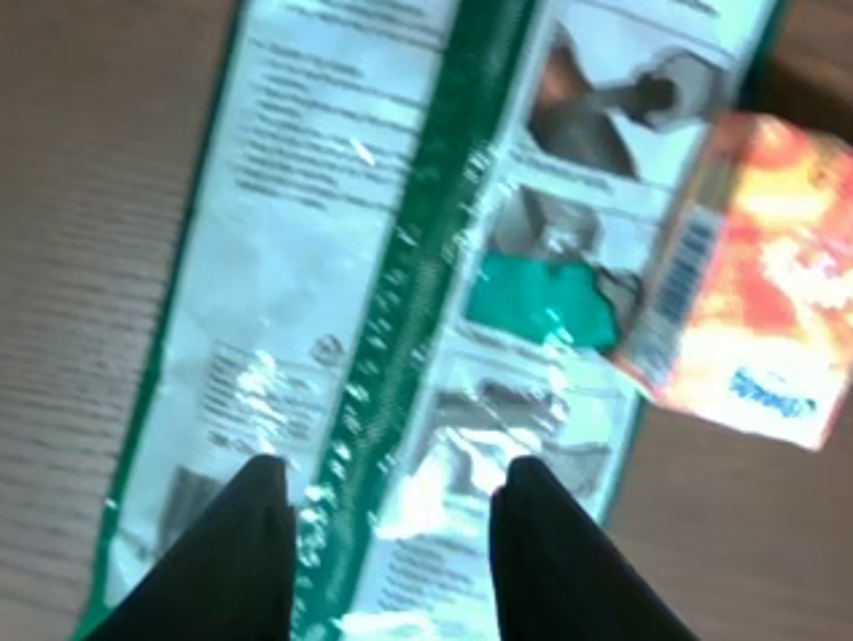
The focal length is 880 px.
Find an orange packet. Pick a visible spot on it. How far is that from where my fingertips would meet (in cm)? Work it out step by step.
Where the fingertips would meet: pixel (374, 504), depth ≈ 9.5 cm
Orange packet: pixel (792, 230), depth ≈ 21.1 cm
Ahead = object depth − fingertip depth = 21.1 − 9.5 = 11.6 cm
Right of the fingertips ≈ 10.0 cm
Down from the fingertips ≈ -2.5 cm
Distance = √(ahead² + right² + down²) = √(11.6² + 10.0² + (-2.5)²) = 15.5 cm
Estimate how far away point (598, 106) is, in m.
0.22
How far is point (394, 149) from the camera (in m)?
0.22
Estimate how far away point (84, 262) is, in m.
0.24
